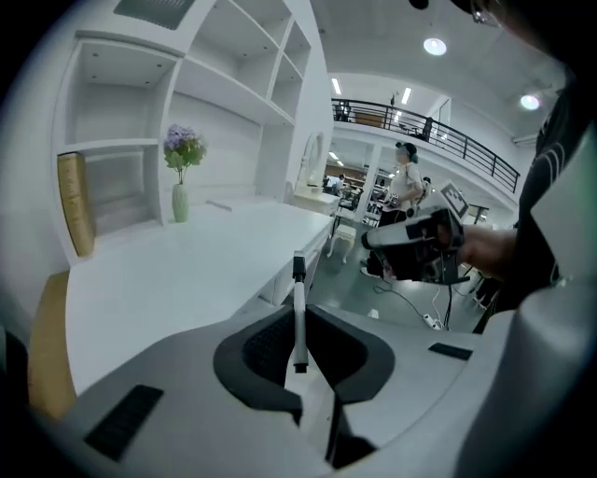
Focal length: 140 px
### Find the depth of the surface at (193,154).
0.31 m

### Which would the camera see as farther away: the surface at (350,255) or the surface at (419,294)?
the surface at (350,255)

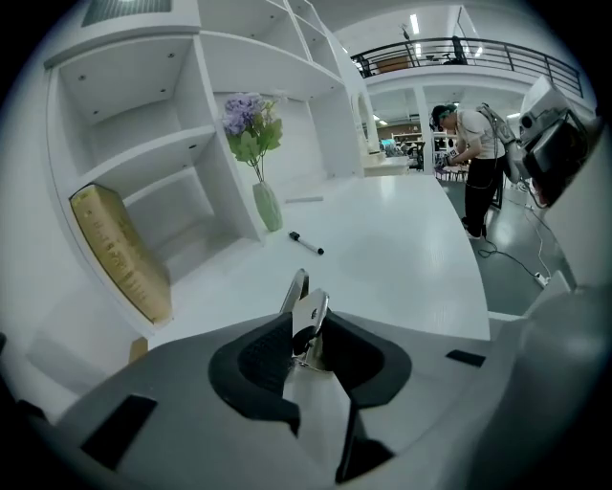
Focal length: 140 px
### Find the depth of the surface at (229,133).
0.21 m

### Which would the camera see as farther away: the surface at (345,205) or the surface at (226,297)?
the surface at (345,205)

